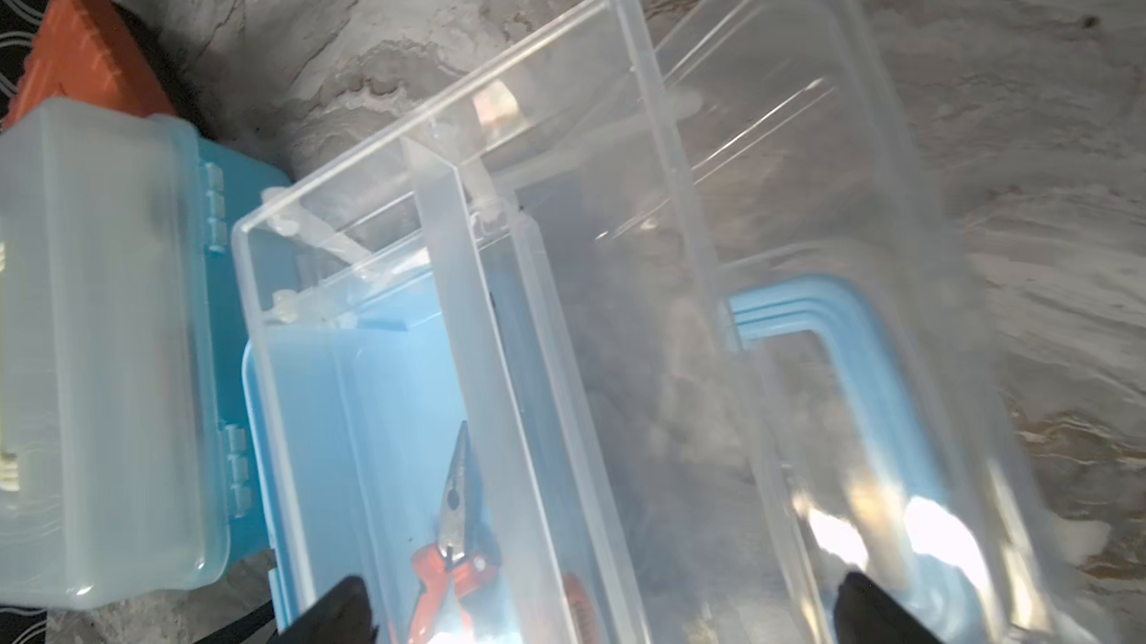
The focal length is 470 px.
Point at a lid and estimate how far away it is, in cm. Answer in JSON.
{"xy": [94, 498], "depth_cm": 24.6}
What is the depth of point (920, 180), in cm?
20.0
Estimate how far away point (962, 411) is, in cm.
19.3
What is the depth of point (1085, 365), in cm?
17.8
